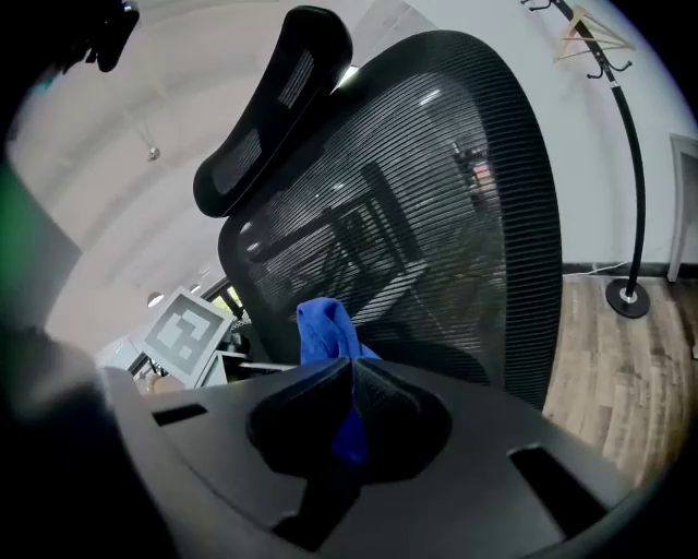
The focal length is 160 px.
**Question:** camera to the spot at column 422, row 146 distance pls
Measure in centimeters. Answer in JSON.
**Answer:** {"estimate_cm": 11.6}

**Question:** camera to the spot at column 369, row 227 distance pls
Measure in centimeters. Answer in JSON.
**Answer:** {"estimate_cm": 16.3}

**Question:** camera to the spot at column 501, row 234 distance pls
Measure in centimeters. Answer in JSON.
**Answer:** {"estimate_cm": 10.8}

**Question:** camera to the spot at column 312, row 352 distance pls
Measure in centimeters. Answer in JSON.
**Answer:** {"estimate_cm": 16.6}

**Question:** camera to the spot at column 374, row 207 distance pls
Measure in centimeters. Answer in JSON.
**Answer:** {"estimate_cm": 15.5}

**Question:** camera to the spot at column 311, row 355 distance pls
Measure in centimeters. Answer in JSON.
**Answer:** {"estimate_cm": 16.6}

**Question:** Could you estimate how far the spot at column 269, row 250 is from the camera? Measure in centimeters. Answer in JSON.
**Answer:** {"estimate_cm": 23.9}

